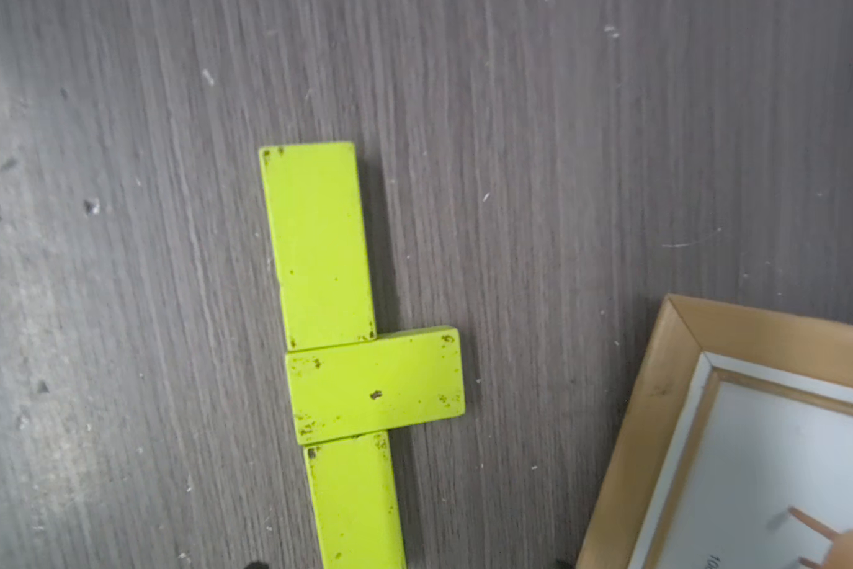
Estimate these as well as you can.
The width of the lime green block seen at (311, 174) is 3cm.
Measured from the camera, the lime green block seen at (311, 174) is 13cm away.
